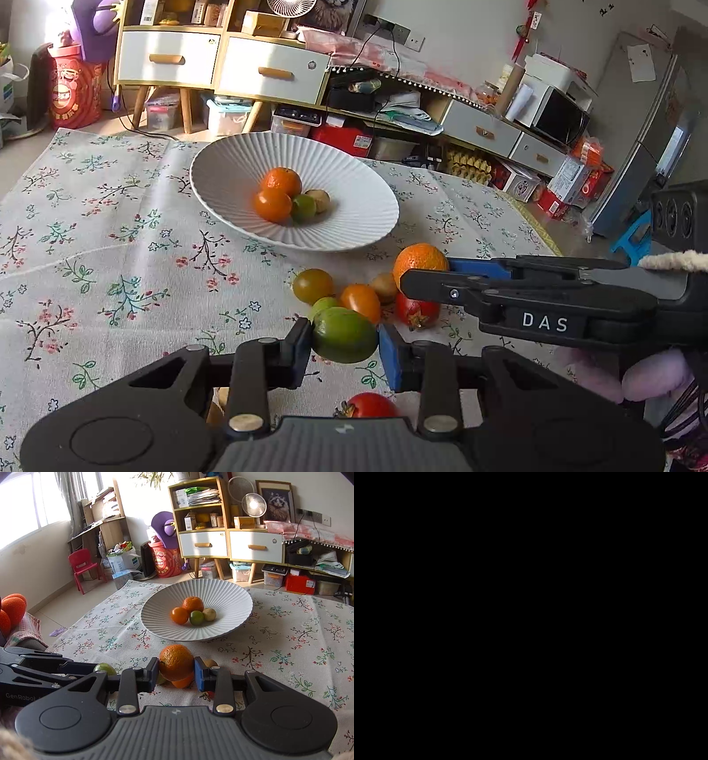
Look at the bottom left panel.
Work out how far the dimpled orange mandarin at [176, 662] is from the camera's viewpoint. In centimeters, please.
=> 13.6
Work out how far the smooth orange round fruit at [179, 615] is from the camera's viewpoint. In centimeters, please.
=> 29.8
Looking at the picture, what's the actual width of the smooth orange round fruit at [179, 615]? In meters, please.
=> 0.034
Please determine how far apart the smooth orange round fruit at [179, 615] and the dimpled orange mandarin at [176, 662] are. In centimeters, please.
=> 17.0
